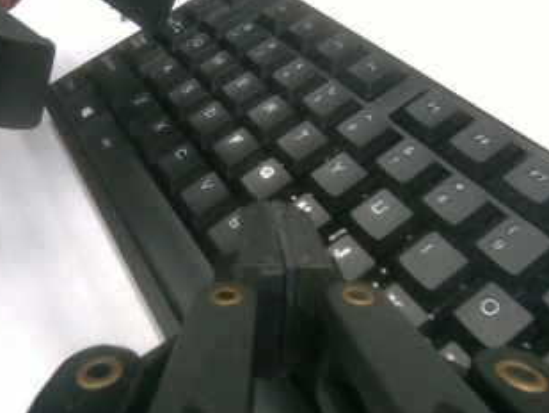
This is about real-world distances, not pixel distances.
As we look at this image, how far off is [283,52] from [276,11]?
2.9cm

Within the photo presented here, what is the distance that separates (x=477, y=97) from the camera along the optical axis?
16.8 cm

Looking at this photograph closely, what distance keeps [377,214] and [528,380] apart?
68mm

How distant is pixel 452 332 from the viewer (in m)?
0.104

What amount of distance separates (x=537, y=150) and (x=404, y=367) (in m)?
0.104

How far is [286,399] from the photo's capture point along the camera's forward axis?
0.273 feet

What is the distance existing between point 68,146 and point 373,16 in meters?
0.161

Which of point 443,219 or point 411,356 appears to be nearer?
point 411,356

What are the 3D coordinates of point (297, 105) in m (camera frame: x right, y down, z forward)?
(0.009, -0.038, 0.149)

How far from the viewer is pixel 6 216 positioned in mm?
159

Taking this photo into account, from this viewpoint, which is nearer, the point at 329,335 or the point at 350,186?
the point at 329,335

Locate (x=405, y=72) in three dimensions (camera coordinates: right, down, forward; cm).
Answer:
(4.9, -5.1, 15.1)

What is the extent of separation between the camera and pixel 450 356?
0.322 feet

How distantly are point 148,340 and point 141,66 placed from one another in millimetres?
120

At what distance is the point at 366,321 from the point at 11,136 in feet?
0.658

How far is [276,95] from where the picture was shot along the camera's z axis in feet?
0.512

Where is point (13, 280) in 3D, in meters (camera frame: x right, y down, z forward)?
(-0.103, 0.029, 0.143)

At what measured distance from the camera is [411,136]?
0.138m

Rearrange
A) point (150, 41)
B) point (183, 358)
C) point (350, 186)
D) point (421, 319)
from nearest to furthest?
point (183, 358), point (421, 319), point (350, 186), point (150, 41)

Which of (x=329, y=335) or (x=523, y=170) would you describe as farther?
(x=523, y=170)

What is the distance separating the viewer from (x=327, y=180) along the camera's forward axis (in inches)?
5.00

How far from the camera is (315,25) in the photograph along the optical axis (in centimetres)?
16.7

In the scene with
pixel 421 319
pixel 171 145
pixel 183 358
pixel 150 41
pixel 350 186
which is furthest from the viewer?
pixel 150 41
